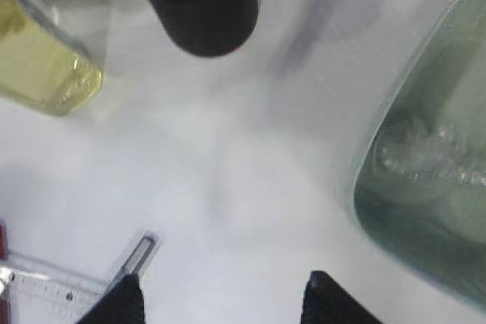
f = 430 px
how far forward must the claw go to be level with the bottle seen at x=22, y=61
Measure in millimeters. Number only.
183
how much further forward from fingertips to the basket seen at x=442, y=176
Measure in millimeters. Number only.
201
What is the current distance between the fingertips and the plastic sheet seen at x=425, y=158 (millimeters)? Number only.
264
How much should the hand move in the plane at right angles to the fingers to point right at the bottle seen at x=22, y=61 (millimeters)? Number only. Use signs: + is right and up.
(-120, 36)
The basket seen at x=442, y=176: left or right of the hand?
right
